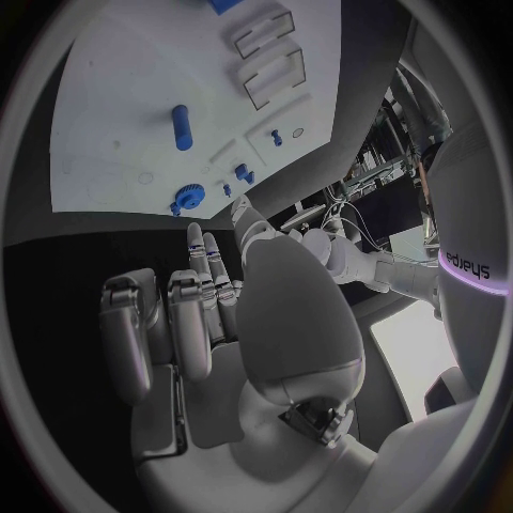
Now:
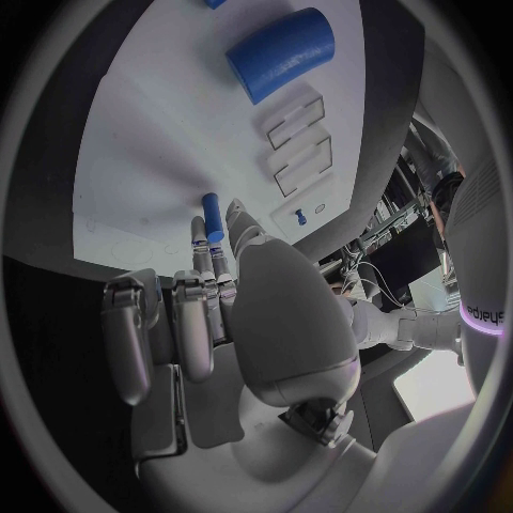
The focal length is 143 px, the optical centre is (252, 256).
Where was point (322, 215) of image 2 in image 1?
[300, 141]
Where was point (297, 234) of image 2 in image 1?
[275, 161]
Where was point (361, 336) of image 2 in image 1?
[339, 269]
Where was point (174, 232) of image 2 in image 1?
[146, 155]
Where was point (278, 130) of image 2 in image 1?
[246, 41]
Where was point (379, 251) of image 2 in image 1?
[363, 200]
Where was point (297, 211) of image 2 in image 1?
[273, 131]
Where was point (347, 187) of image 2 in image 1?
[327, 114]
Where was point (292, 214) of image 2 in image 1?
[268, 135]
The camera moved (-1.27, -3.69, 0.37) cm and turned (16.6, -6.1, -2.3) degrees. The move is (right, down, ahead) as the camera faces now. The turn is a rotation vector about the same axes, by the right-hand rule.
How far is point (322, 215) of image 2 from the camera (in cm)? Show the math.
In image 1: (300, 141)
Lens distortion: too large to triangulate
Estimated depth ≈ 27.6 cm
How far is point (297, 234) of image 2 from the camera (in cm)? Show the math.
In image 1: (275, 161)
Lens distortion: too large to triangulate
Estimated depth ≈ 31.9 cm
